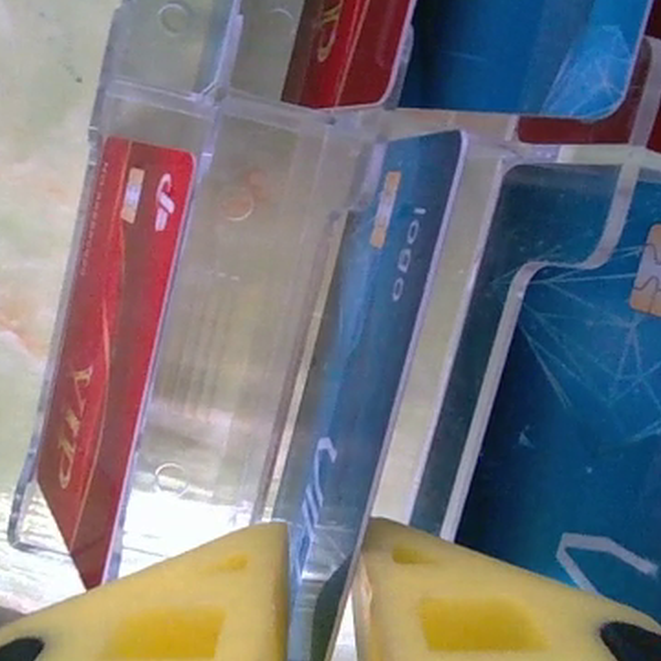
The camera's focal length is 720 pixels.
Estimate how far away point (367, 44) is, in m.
0.107
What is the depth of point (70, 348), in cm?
16.6
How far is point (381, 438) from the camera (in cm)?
8.0
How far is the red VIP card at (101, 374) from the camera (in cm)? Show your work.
Physical span: about 8.4 cm
Endpoints: (66, 540), (151, 145)
Apparent span = sqrt((151 - 66)^2 + (540 - 145)^2) = 404 px
Distance from the camera = focal length * physical span / apparent span = 720 * 8.4 / 404 = 15.0 cm
